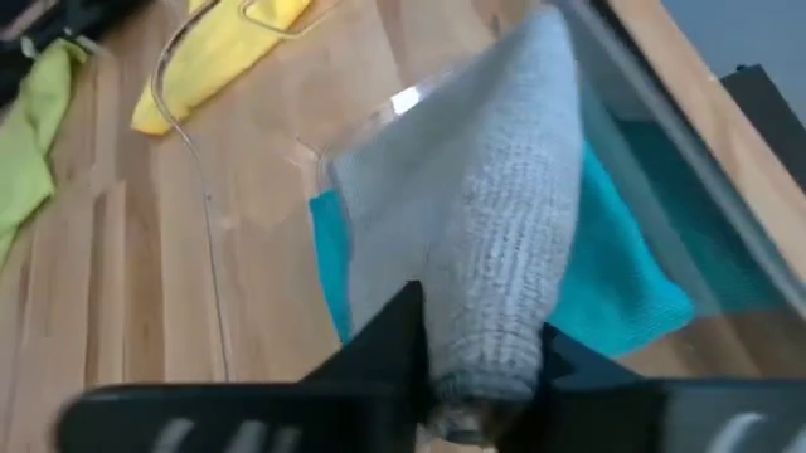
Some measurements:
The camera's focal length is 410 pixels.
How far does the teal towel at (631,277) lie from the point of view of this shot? 159 millimeters.
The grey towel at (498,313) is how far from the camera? 72 millimeters.
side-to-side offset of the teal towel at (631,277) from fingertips Right 77 millimeters.
